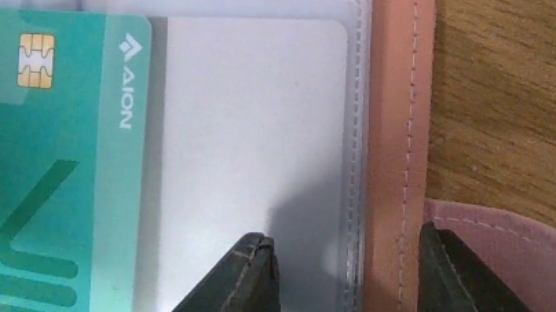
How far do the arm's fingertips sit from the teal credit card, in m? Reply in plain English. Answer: It's 0.068 m.
